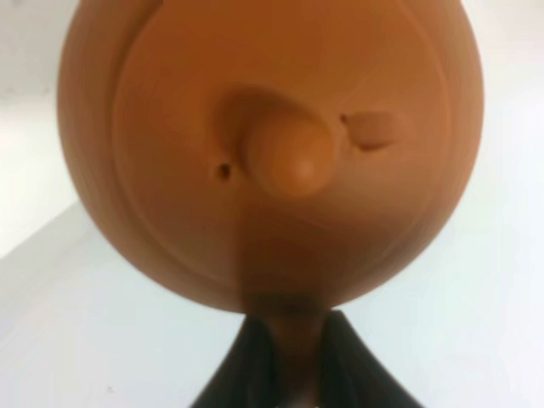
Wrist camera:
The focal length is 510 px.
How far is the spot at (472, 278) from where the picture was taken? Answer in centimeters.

37.6 cm

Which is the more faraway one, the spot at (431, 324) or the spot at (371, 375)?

the spot at (431, 324)

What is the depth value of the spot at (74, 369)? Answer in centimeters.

37.1 cm

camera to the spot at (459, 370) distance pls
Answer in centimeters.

39.0 cm

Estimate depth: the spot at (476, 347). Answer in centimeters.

38.6 cm

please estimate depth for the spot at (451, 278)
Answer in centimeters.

37.6 cm

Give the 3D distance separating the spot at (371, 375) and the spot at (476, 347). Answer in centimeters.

33.7 cm

